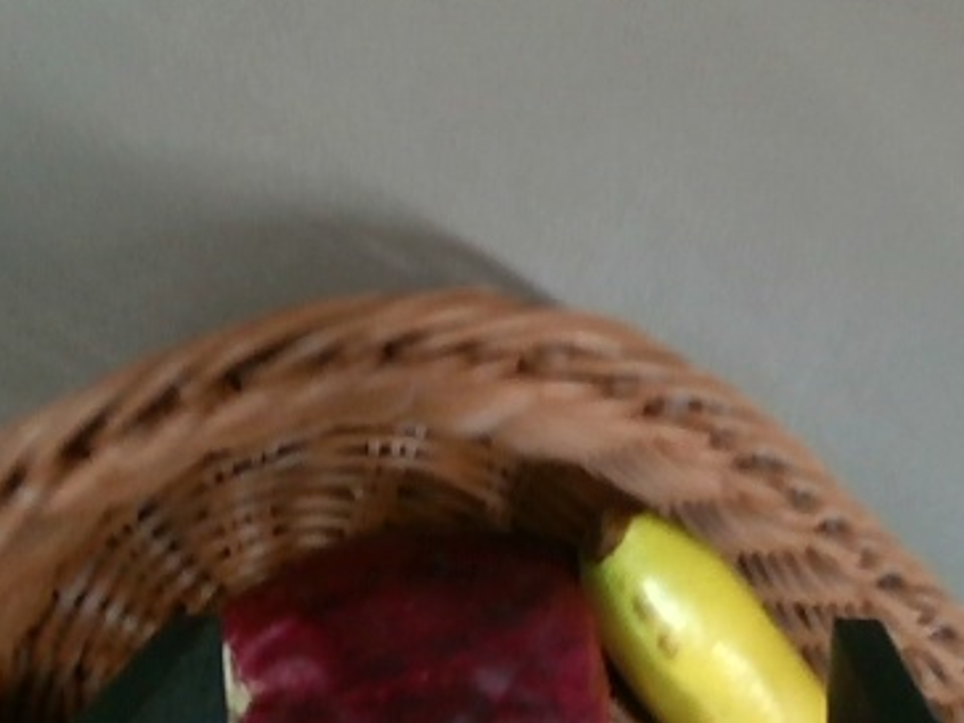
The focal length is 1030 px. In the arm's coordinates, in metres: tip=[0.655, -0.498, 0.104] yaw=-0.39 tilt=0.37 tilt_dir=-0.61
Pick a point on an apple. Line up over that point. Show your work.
Apple: at (417, 705)
Going straight down, the gripper lands at: (446, 543)
Offset right in the image ≈ -0.012 m
Offset up in the image ≈ -0.020 m
Image right, in the arm's axes = (cos(yaw), sin(yaw)) = (cos(-0.39), sin(-0.39)) = (0.925, -0.380)
Image up, in the arm's axes = (-sin(yaw), cos(yaw)) = (0.380, 0.925)
Move = offset right · image right + offset up · image up = -0.012 · (0.925, -0.380) + (-0.020) · (0.380, 0.925) = (-0.019, -0.014) m
Goal = tip + move = (0.655, -0.498) + (-0.019, -0.014) = (0.636, -0.512) m
Length of the move = √((-0.019)² + (-0.014)²) = 0.024 m
Lined up to begin with (within 0.02 m)? 0.024 ≥ 0.02, so no
